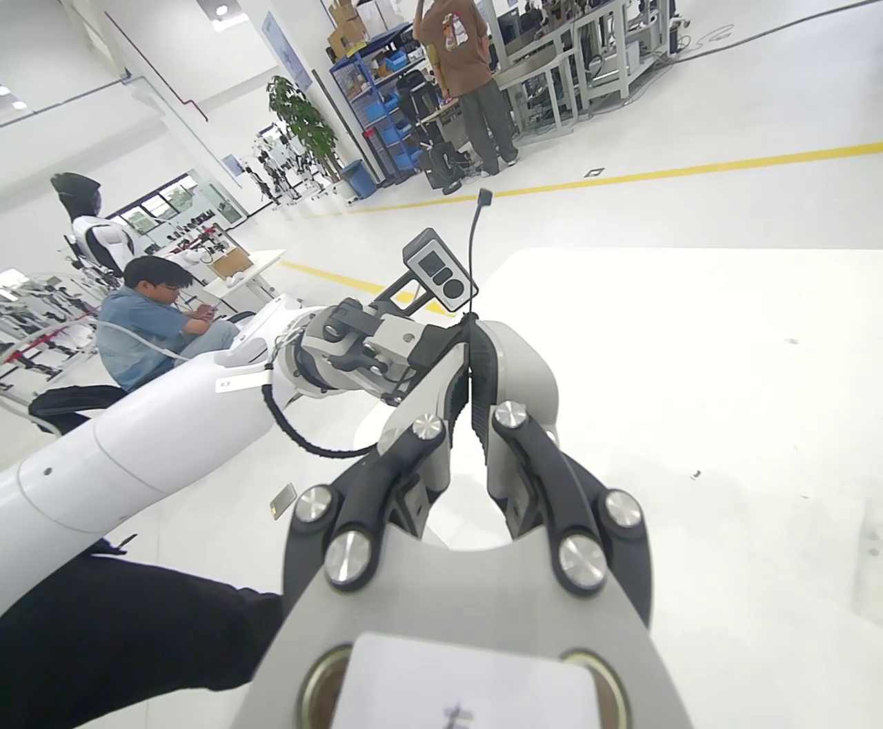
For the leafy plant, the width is 0.51 meters.
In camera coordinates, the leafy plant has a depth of 4.49 meters.
